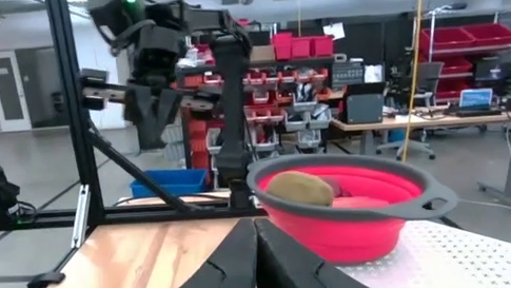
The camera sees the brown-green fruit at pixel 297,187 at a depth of thirty-four centimetres.
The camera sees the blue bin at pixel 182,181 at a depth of two hundred eighty-four centimetres.
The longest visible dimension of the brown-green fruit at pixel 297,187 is six centimetres.
